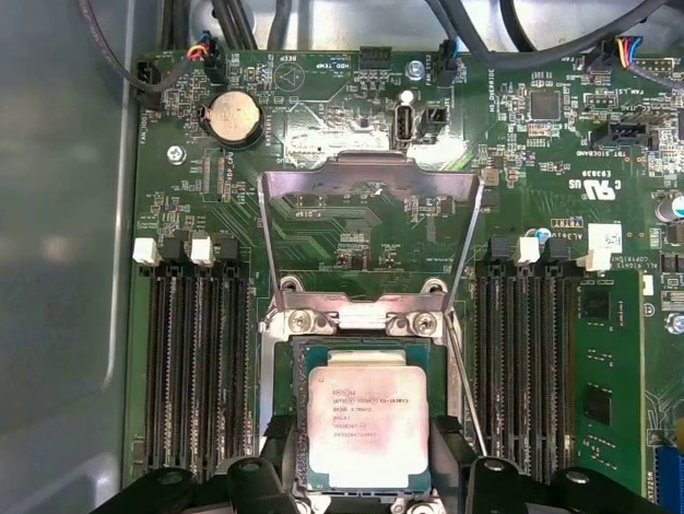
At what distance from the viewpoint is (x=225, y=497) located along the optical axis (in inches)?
3.91

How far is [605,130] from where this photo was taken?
6.42 inches

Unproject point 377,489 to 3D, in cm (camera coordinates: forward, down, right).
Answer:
(15.3, 8.3, 1.3)

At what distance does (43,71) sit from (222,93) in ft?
0.20

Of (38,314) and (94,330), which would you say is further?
(94,330)

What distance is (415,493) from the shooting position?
0.15m

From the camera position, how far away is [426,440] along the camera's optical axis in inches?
6.00

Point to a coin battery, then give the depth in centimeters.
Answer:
[234,118], 16.7 centimeters

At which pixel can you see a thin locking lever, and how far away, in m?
[463,380], 0.162 m

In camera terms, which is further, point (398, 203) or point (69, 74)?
point (398, 203)

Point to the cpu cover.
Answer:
[368, 177]

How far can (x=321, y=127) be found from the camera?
173 millimetres

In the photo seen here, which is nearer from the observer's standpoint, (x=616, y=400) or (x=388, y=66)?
(x=616, y=400)

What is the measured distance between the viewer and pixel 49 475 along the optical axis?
0.415ft

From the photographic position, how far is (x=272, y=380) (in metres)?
0.16

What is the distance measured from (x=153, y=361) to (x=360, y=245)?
0.295 feet

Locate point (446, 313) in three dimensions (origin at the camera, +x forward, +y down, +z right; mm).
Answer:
(164, 21, 40)

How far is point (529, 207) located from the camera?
0.17 metres

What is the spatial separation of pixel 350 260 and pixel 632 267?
0.11 metres

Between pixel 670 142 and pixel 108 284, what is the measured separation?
8.78 inches
